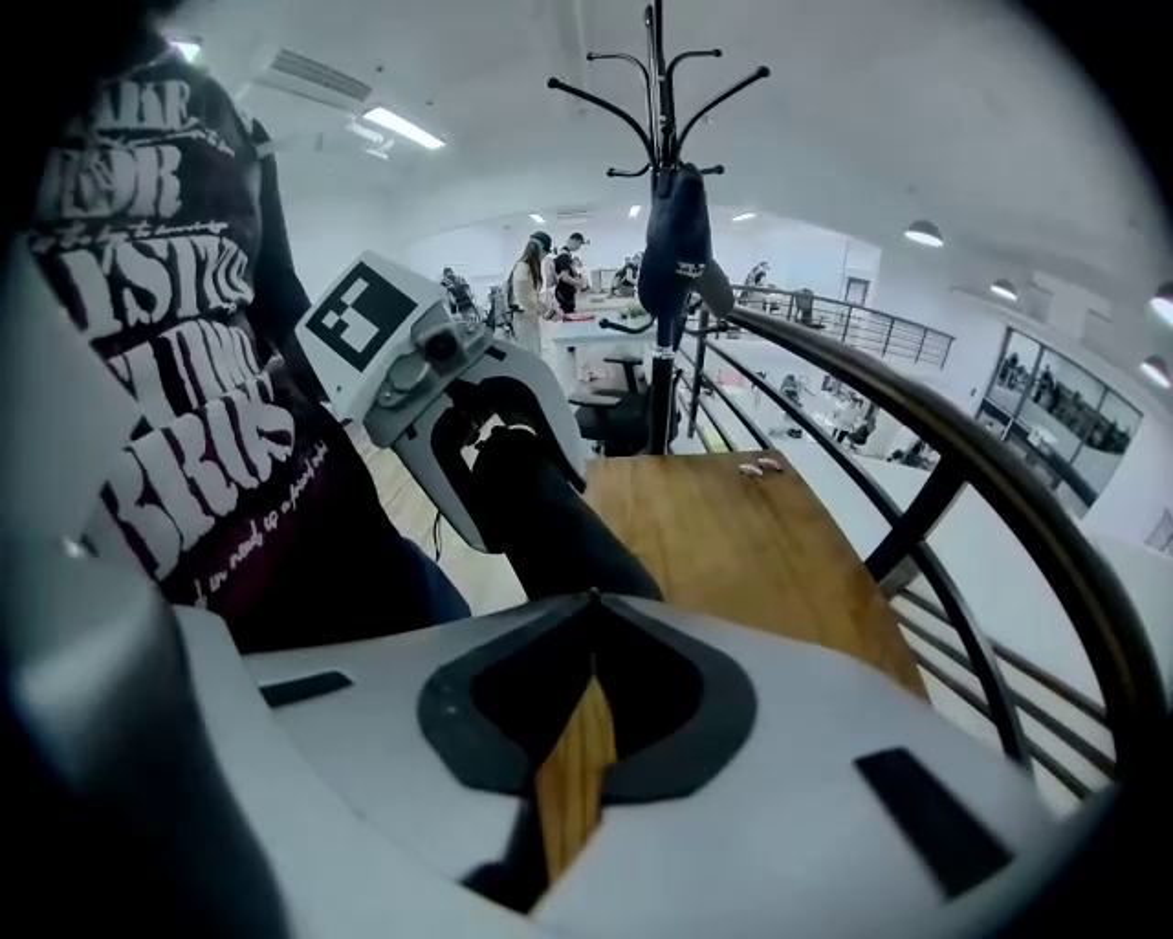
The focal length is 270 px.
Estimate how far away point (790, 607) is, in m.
0.340
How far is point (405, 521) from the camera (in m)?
1.508
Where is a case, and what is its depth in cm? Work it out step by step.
Position in the image: (541, 512)
Endpoints: (512, 564), (587, 505)
Size in pixels = sqrt((587 - 512)^2 + (564 - 505)^2) = 95 px
True size ≈ 5.3 cm
Distance from the camera = focal length * true size / size in pixels = 270 * 5.3 / 95 = 15.1 cm
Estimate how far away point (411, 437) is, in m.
0.160
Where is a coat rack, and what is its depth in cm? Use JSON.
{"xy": [662, 408], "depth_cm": 66.0}
